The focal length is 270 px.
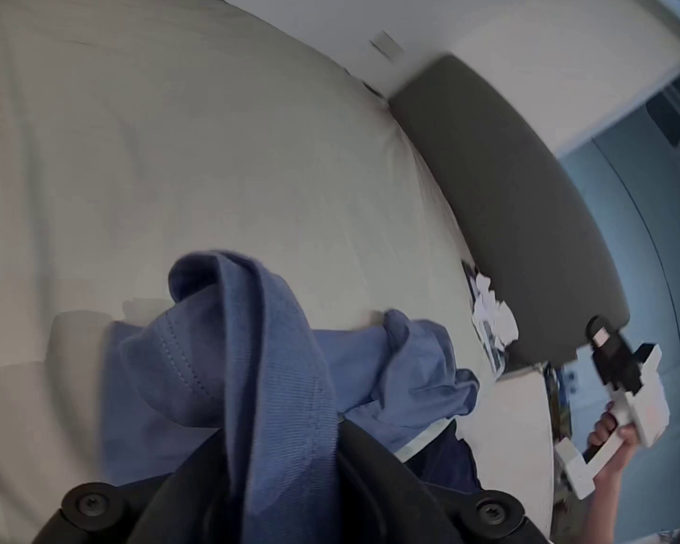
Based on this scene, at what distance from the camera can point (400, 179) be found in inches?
29.17

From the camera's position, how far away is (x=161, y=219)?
0.211m

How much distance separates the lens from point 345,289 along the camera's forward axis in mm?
354

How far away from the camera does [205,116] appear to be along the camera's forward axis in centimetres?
31.3

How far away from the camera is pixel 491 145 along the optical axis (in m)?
0.914

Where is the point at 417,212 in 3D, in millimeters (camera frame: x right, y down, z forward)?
(212, -160, 707)

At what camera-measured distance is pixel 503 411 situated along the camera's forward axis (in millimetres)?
841

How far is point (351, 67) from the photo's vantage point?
1157mm

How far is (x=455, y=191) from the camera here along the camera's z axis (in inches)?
40.44

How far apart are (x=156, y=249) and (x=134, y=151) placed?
0.420 feet

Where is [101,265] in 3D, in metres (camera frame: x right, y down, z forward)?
(-0.188, -0.007, 0.157)

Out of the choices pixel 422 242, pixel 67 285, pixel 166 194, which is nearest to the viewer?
pixel 67 285

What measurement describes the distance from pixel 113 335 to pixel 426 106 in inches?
57.19

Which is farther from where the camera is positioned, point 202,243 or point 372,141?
point 372,141

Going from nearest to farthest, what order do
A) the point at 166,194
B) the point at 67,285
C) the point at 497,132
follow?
the point at 67,285
the point at 166,194
the point at 497,132

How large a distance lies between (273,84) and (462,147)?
842mm

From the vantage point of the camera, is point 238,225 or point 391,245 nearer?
point 238,225

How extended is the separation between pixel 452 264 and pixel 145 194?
736mm

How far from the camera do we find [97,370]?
0.414 feet

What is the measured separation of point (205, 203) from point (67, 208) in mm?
143

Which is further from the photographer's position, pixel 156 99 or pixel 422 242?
pixel 422 242

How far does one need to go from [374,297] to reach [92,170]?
15.25 inches

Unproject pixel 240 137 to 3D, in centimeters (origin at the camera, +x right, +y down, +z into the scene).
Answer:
(-13.9, -19.8, 34.2)
